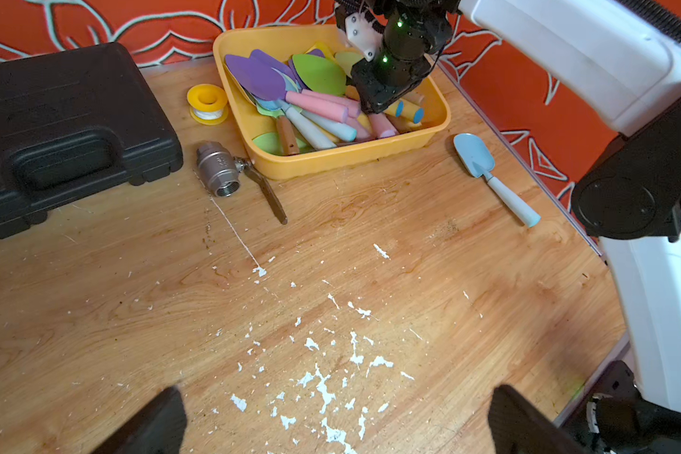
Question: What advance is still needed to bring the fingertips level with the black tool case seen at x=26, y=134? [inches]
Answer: 11.4

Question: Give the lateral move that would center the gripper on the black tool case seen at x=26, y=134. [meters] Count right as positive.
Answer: -0.341

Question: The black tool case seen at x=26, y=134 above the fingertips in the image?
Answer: yes

